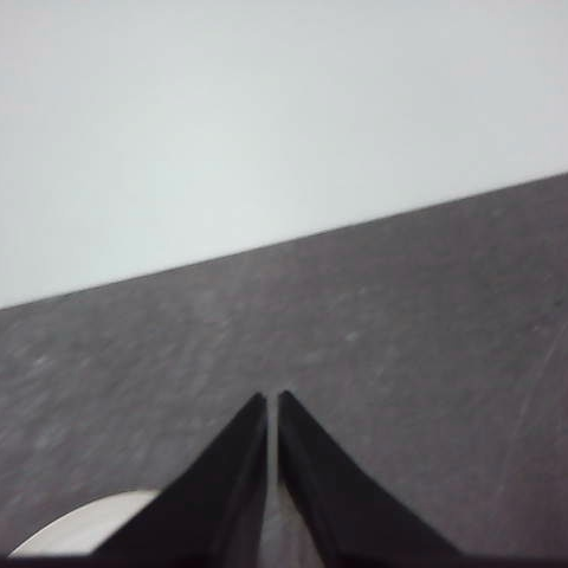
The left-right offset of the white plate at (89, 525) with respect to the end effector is 13.5 centimeters left.
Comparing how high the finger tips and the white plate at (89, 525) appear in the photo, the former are higher.
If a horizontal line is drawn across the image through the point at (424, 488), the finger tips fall above it.
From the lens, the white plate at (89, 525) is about 39.9 centimeters away.
